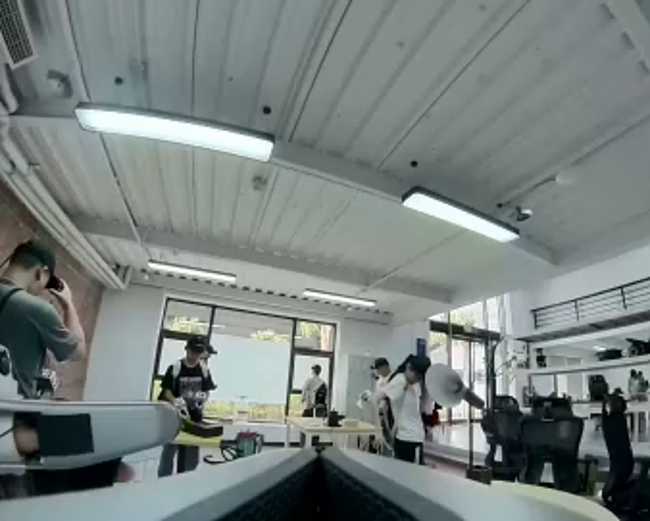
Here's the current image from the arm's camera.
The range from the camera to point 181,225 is 299cm.
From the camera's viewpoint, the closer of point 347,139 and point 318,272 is point 347,139.
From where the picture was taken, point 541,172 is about 185cm away.
